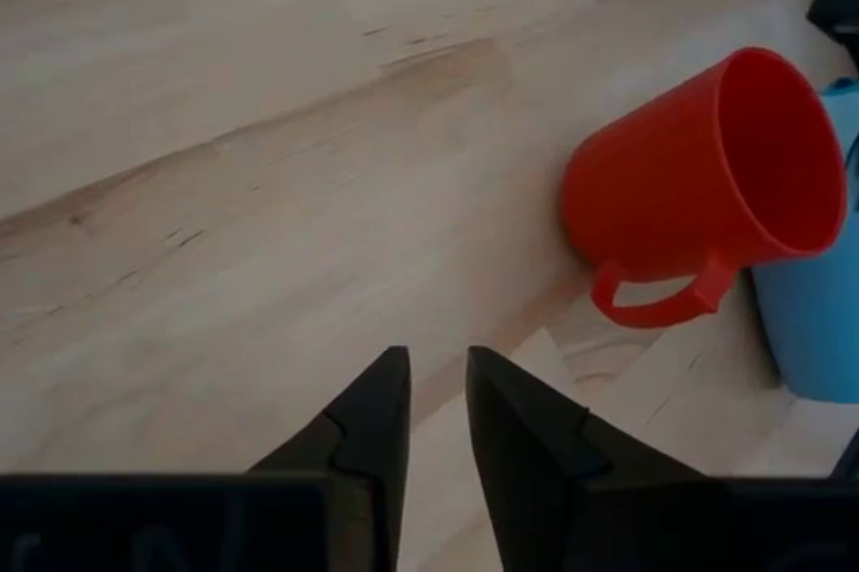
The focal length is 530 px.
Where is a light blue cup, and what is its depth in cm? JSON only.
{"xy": [835, 297], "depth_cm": 28.4}
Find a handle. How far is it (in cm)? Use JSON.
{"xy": [693, 302], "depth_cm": 19.2}
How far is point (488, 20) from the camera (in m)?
0.275
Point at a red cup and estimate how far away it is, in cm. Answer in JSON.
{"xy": [704, 194], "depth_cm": 19.4}
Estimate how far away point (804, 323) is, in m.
0.296
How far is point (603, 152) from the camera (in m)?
0.244
